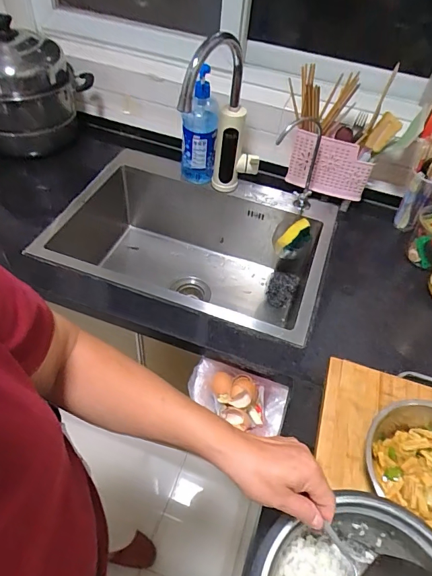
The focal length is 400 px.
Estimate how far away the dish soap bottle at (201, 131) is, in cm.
94.3
